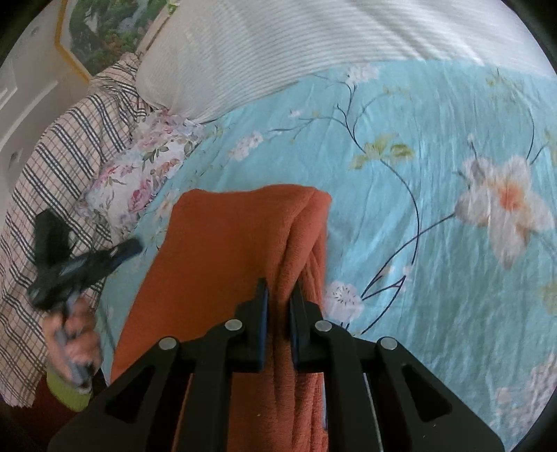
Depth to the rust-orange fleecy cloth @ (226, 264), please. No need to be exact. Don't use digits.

six inches

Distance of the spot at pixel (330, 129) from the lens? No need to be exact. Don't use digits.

ten inches

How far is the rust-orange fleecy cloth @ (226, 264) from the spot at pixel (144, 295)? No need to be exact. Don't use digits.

five inches

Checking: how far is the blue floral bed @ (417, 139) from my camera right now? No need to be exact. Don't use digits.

seven inches

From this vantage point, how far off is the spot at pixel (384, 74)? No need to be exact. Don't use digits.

nine inches

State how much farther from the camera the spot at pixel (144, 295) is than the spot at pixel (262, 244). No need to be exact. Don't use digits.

two inches

